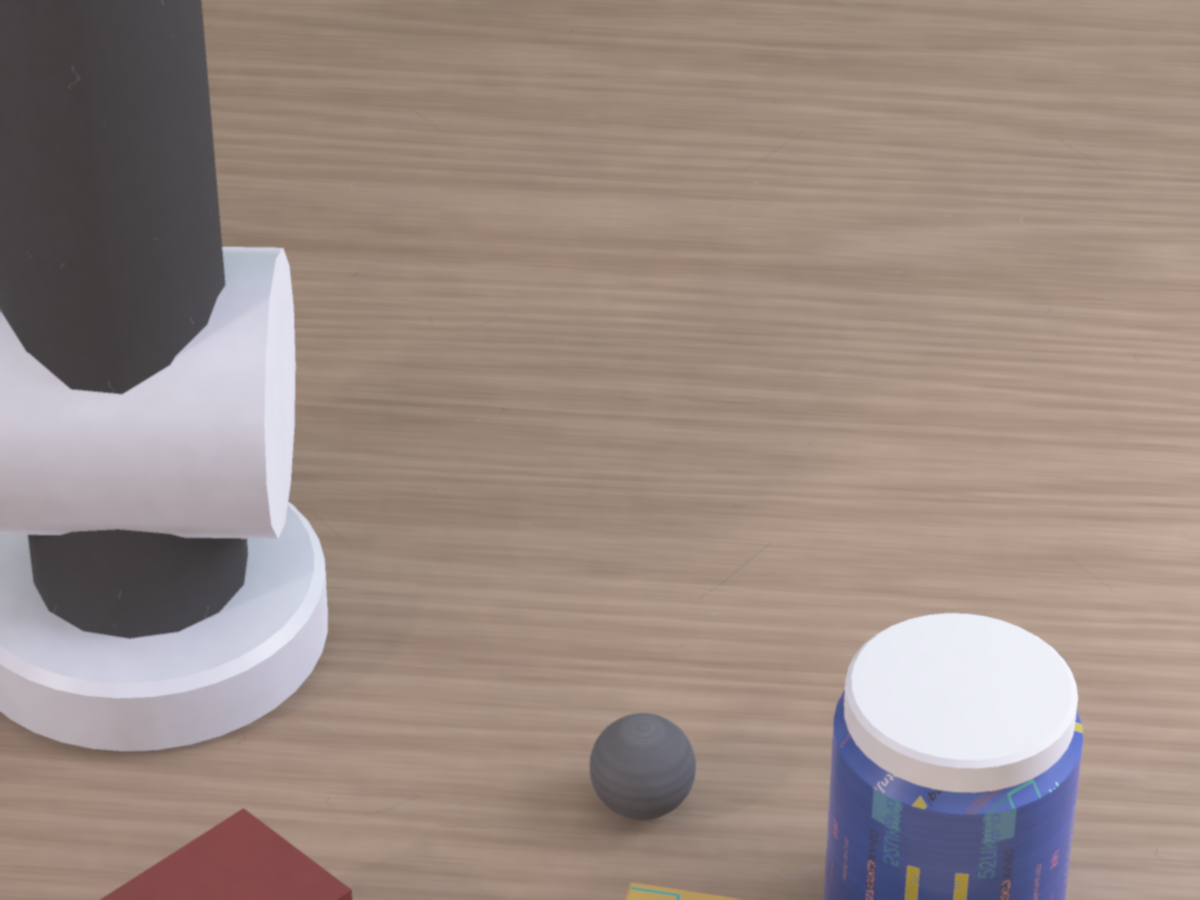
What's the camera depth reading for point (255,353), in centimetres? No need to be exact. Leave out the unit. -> 134
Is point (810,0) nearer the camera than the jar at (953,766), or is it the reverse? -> jar at (953,766)
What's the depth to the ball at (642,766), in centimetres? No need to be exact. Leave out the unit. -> 136
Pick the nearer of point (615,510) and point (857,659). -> point (857,659)
